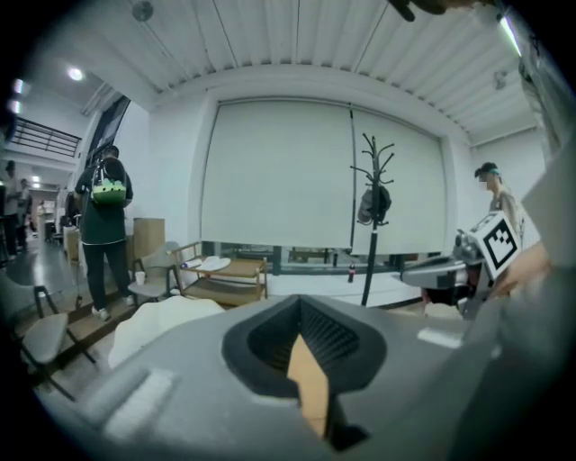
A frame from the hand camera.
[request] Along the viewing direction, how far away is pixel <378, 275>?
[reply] 59.8 inches
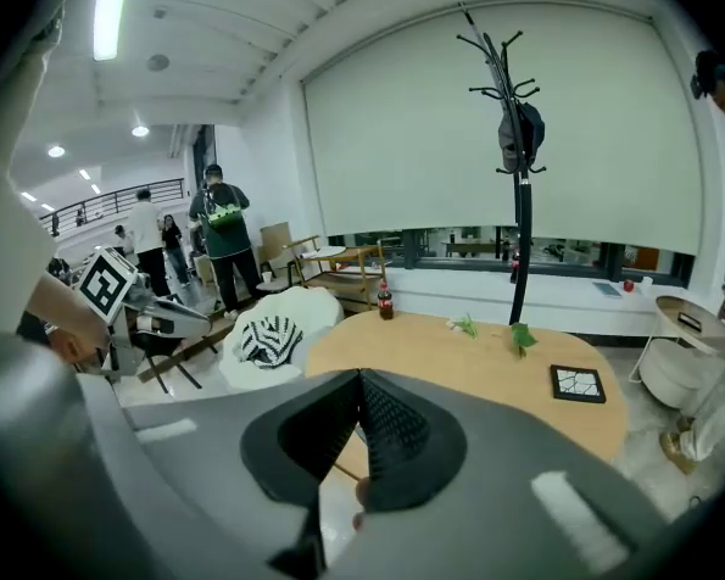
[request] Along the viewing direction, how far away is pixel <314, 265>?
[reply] 73.7 inches
